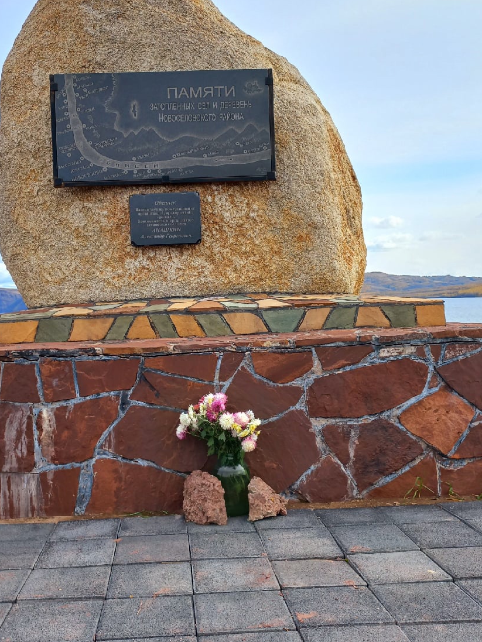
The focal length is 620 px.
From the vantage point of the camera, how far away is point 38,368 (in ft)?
11.5

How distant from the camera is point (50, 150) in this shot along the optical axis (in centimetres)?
485

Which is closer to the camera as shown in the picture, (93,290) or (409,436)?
(409,436)

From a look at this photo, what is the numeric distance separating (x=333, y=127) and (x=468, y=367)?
2.88 meters

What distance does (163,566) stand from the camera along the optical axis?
2765mm

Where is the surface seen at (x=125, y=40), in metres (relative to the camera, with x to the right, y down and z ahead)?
(-0.94, -2.29, 4.91)

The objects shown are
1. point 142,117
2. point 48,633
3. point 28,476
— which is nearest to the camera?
point 48,633

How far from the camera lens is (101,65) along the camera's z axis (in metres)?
4.90

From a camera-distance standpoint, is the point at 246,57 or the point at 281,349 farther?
the point at 246,57

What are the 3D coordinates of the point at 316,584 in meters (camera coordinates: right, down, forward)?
(0.29, 1.04, 2.56)

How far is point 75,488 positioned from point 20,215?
239 centimetres

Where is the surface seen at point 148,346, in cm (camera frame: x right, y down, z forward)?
(-53, 14, 359)

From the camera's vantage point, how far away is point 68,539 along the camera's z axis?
3.14 meters

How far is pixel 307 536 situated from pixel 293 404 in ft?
2.56

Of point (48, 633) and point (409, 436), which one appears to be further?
point (409, 436)

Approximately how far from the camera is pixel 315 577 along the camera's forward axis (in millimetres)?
2624

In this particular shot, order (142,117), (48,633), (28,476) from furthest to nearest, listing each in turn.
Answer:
1. (142,117)
2. (28,476)
3. (48,633)

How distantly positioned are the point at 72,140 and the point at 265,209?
1.60 meters

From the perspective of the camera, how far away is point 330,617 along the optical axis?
7.53ft

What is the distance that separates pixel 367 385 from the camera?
369 centimetres

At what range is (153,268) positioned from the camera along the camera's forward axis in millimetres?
4853

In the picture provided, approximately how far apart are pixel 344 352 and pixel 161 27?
3148 mm

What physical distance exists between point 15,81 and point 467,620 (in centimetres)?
482
